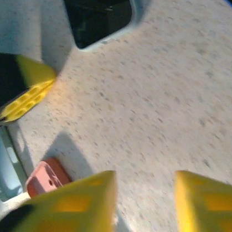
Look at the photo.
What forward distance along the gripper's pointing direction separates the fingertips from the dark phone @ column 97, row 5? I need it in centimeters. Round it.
14 centimeters
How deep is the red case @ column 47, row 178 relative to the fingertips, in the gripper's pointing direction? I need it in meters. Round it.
0.13 meters
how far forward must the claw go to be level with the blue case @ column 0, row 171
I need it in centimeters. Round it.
17 centimeters
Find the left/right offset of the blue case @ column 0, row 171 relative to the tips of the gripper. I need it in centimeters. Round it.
left: 21 centimeters
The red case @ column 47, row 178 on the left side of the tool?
yes
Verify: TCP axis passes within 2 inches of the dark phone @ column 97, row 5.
no
